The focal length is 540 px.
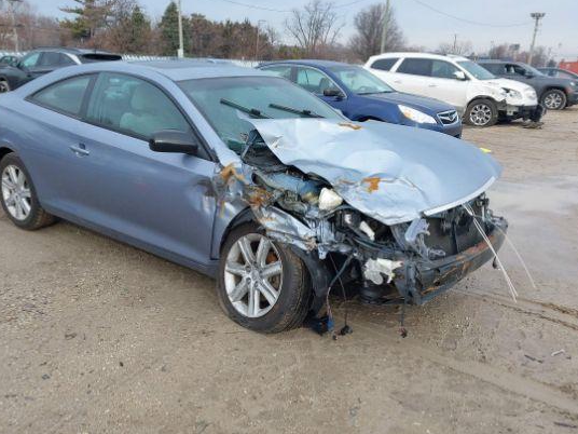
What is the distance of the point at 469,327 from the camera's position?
12.0 ft

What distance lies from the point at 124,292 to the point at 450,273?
2.33 m

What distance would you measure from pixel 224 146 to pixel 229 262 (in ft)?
2.49

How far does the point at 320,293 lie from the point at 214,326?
0.85m

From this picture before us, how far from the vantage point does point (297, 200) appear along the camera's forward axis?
3.11 metres

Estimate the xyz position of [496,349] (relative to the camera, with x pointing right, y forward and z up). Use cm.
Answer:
(130, 342, -83)

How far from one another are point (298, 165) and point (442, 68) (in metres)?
12.5

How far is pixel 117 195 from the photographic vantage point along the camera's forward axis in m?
4.03

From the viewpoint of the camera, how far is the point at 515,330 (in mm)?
3649

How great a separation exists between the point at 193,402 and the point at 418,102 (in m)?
7.77

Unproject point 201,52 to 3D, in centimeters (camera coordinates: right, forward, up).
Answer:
(-1004, 6216, 1877)

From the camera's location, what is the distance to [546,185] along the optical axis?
7980mm

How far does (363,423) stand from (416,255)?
0.91 m

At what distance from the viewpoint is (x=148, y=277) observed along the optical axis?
4.26 meters

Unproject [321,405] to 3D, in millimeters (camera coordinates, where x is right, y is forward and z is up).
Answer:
(171, 2838, -980)

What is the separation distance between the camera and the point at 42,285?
13.3 ft

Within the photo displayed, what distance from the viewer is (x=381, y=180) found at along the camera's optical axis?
2.97 m

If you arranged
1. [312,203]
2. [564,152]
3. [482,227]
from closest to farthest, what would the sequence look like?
1. [312,203]
2. [482,227]
3. [564,152]

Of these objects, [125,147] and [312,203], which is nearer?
[312,203]

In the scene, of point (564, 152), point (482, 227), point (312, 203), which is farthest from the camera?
point (564, 152)

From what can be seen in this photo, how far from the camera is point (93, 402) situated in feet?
9.22

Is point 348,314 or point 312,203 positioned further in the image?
point 348,314

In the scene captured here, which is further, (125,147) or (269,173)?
(125,147)
